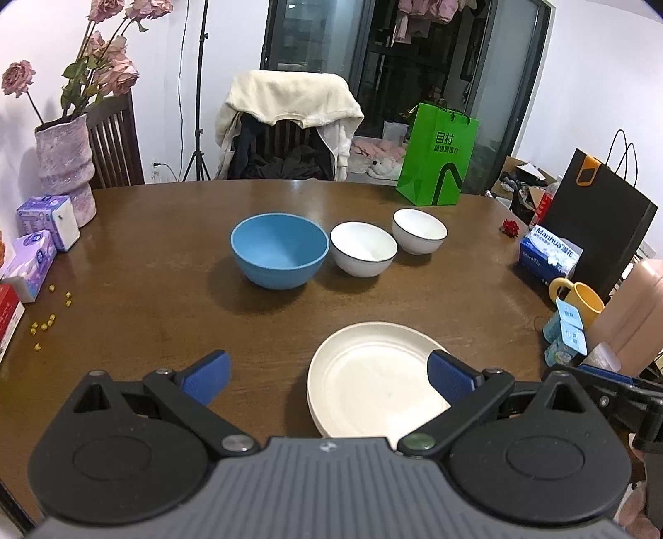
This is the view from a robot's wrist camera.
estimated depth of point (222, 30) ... 50.1 in.
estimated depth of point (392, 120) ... 147.2 in.
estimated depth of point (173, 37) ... 46.1 in.
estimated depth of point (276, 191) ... 29.2 in.
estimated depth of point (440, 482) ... 1.8 in.
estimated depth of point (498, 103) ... 84.3 in.
